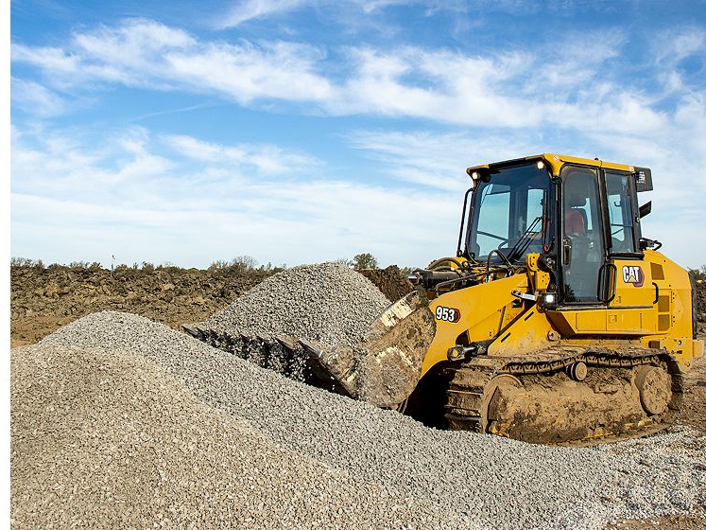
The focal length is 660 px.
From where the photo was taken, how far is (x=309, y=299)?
800 centimetres

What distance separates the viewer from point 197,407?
5.52 m

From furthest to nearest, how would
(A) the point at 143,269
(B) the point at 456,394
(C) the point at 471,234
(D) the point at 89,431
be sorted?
(A) the point at 143,269, (C) the point at 471,234, (B) the point at 456,394, (D) the point at 89,431

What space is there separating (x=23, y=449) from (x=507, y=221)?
551 centimetres

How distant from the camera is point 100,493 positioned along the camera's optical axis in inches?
180

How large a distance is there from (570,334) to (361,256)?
11.1 m

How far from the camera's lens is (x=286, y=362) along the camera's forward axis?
6953 mm

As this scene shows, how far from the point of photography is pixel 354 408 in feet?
19.8

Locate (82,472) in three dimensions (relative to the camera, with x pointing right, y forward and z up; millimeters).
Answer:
(-1942, 4760, -1491)

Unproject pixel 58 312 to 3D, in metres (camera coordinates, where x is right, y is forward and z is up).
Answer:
(-7.24, 16.27, -1.17)

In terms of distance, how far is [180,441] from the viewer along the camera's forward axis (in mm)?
5008

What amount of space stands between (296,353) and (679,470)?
3889 millimetres

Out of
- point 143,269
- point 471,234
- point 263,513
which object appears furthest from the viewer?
point 143,269

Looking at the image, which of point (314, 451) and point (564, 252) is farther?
point (564, 252)

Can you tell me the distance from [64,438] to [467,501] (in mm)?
3150

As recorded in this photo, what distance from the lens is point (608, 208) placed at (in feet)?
25.3

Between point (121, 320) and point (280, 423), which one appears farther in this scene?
point (121, 320)

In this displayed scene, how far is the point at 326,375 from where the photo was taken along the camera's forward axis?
6489mm

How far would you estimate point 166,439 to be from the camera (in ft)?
16.5

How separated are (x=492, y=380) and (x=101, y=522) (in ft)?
12.3

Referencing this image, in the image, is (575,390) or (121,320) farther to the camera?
(121,320)

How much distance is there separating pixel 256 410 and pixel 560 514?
2.67m

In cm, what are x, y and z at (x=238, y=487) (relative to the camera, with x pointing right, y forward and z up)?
(-80, 461, -155)
